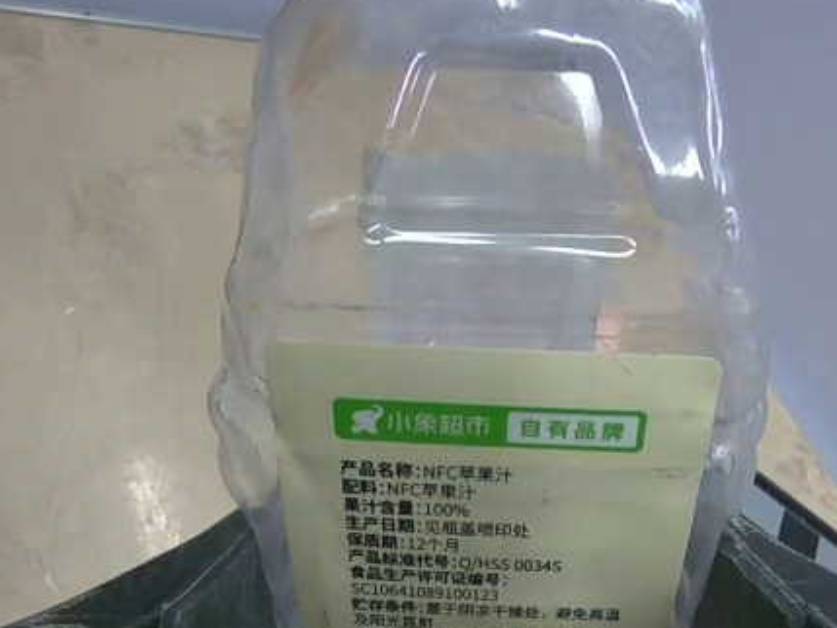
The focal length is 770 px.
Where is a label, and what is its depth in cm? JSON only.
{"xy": [490, 504], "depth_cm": 9.5}
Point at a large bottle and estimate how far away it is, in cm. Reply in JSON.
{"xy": [486, 172], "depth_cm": 9.6}
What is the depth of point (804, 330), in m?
0.716
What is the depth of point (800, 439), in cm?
69.2
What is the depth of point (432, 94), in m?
0.100
